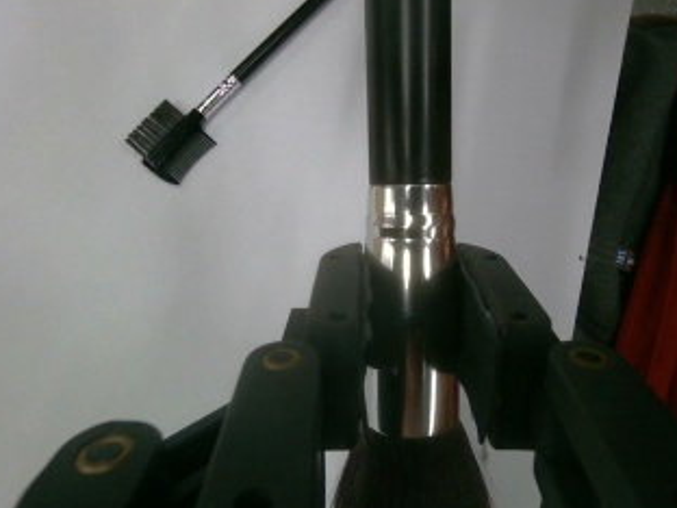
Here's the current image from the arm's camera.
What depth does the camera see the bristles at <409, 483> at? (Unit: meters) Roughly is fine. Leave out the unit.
0.08

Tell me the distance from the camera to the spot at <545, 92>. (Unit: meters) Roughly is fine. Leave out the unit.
0.20

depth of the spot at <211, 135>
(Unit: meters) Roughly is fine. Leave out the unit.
0.19

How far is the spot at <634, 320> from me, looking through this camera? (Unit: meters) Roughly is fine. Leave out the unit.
0.24

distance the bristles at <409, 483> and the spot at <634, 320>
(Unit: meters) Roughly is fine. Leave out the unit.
0.21

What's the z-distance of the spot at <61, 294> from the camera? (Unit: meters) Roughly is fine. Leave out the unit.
0.18

